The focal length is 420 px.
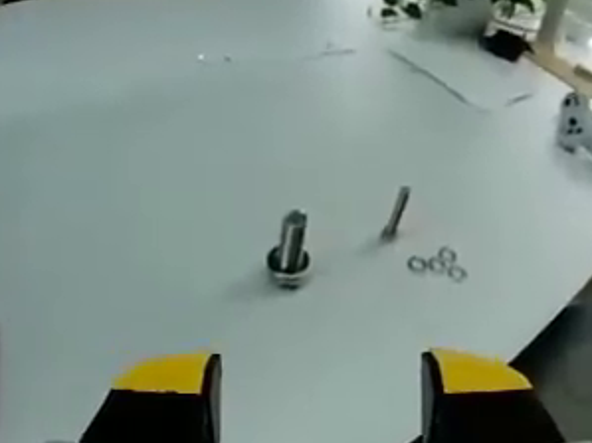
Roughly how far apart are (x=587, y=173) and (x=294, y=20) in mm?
658

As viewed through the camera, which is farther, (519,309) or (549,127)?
(549,127)

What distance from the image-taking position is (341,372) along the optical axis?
0.292m

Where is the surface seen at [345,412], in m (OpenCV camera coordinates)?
(0.033, 0.134, 0.270)

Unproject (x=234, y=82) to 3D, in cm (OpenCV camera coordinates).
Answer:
(-9.1, -20.1, 58.3)

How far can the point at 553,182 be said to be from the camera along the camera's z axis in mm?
512

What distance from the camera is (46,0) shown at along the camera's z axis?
815 millimetres

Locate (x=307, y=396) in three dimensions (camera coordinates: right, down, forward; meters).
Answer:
(0.007, 0.123, 0.277)

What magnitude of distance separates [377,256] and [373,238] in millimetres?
22

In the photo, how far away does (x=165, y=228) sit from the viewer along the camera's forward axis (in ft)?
1.210

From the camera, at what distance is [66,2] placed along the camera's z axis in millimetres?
806

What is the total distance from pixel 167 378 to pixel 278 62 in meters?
0.643

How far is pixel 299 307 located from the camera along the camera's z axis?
33.0cm

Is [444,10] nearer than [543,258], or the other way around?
[543,258]

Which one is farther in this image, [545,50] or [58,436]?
[545,50]

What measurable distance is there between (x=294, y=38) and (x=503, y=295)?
1.997 ft

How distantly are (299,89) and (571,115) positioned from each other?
18.32 inches

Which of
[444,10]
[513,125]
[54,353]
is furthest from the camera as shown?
[444,10]

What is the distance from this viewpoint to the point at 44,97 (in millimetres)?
496

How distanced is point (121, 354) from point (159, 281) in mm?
72

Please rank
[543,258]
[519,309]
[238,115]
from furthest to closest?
[238,115] > [543,258] > [519,309]

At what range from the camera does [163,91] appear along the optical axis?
539 millimetres

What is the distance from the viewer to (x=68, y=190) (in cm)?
38.3
